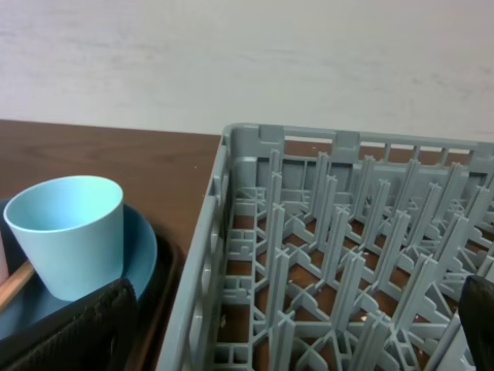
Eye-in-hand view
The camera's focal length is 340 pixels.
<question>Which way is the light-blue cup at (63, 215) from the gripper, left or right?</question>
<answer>left</answer>
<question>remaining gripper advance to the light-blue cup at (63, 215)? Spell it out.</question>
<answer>one hundred sixty-nine millimetres</answer>
